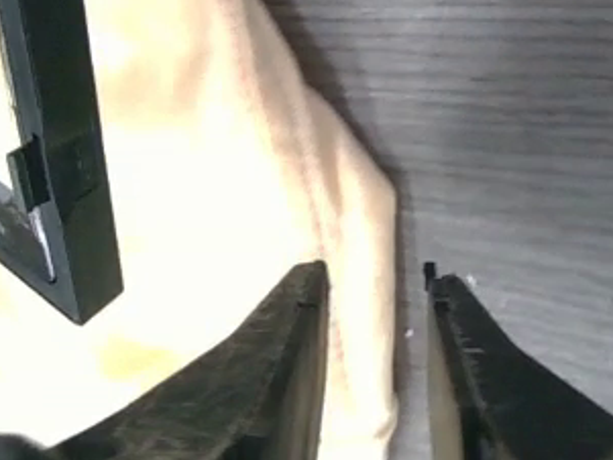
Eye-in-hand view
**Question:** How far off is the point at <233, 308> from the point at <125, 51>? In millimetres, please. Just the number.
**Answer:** 61

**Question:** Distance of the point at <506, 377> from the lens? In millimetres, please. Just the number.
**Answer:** 94

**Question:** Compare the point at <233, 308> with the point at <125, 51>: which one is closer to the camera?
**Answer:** point at <125, 51>

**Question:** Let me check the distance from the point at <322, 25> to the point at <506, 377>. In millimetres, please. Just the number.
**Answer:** 84

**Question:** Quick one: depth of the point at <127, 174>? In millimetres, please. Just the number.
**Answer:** 187

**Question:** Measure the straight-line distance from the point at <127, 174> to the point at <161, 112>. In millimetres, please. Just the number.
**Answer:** 22

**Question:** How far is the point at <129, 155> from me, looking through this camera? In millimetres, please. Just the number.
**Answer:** 182

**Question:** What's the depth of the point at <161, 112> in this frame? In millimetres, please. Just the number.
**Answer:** 171

